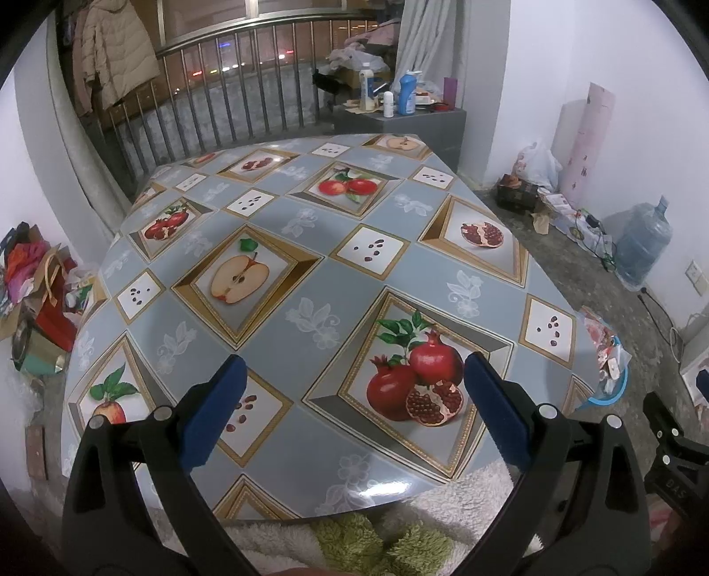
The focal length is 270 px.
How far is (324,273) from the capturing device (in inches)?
10.90

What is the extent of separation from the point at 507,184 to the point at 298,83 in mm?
1841

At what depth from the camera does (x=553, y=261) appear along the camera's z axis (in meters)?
0.952

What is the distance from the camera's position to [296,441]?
6.65 inches

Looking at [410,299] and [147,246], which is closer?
[410,299]

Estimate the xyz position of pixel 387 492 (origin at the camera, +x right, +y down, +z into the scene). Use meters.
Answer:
(0.021, 0.145, 0.144)

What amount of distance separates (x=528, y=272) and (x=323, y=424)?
26.9 centimetres

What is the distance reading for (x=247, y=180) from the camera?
16.79 inches

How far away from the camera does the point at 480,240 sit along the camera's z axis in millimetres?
309

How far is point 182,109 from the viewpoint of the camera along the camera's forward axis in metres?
1.585

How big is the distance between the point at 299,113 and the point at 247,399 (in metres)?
2.447

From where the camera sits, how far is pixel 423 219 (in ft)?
1.099

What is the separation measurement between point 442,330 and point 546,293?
141 millimetres

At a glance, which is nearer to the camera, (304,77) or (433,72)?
(433,72)

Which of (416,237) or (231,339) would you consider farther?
(416,237)

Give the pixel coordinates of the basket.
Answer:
[614,388]

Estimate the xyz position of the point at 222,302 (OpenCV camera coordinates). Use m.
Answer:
(-0.137, 0.022, 0.254)

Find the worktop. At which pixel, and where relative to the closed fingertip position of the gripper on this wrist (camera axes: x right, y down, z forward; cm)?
(310, 266), offset (-4.8, -5.0, 15.3)

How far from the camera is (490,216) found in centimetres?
34.7
